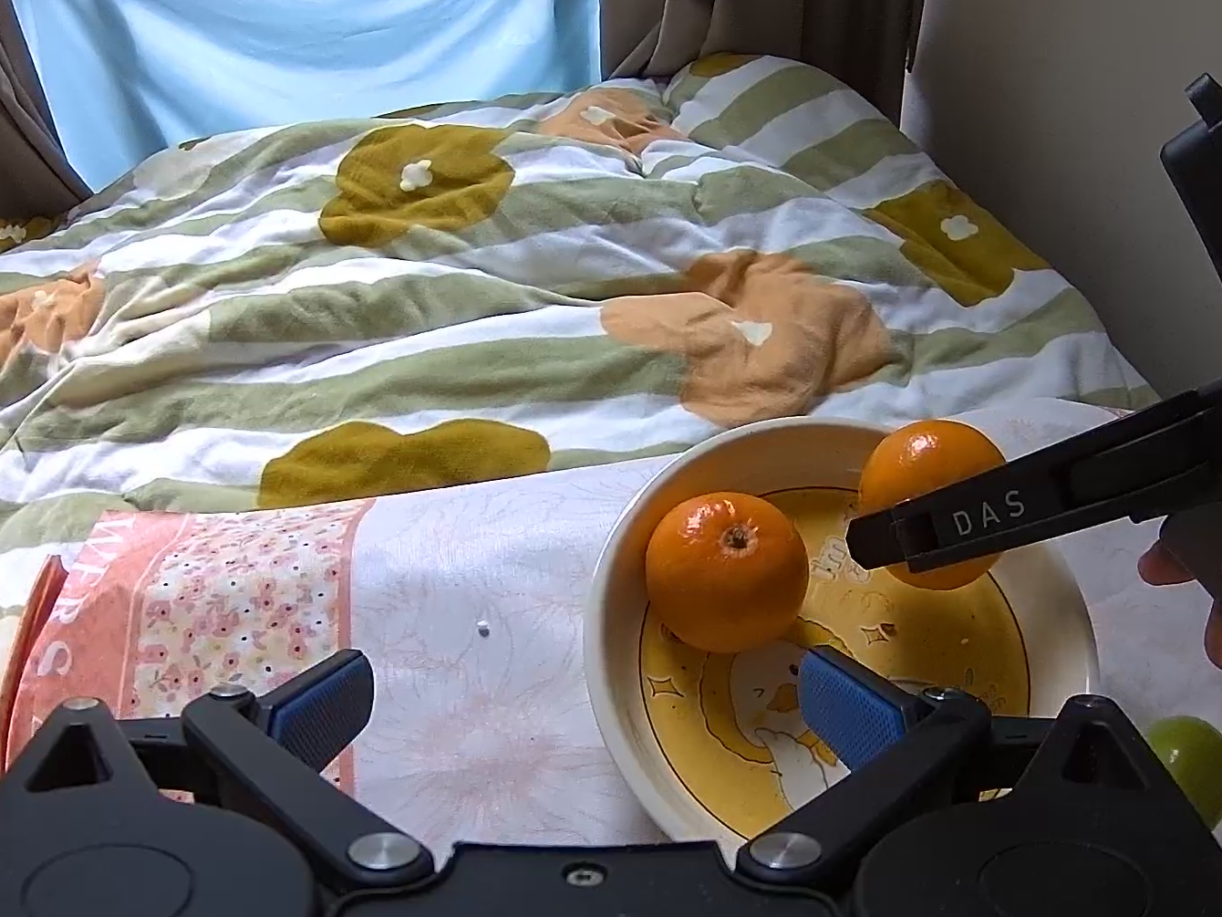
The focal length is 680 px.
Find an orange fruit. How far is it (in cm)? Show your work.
Position in the image: (724, 557)
Edges: (646, 572), (807, 572)
Size in pixels = 807 - 646 = 161 px
Real size ≈ 5.7 cm
Distance = focal length * real size / size in pixels = 680 * 5.7 / 161 = 24.1 cm
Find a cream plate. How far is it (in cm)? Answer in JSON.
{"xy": [709, 738], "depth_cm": 22.8}
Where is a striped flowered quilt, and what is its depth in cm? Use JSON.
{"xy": [425, 297], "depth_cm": 67.4}
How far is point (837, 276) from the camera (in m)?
0.660
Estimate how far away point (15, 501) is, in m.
0.569
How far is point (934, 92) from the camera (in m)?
1.007
